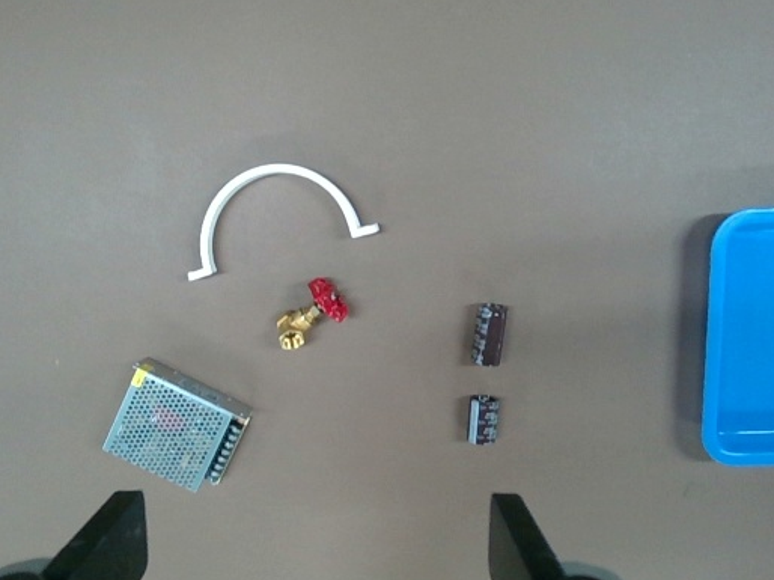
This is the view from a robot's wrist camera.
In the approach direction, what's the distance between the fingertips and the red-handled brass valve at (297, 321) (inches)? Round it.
Around 17 inches
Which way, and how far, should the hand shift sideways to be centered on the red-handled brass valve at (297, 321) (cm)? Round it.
5 centimeters to the left
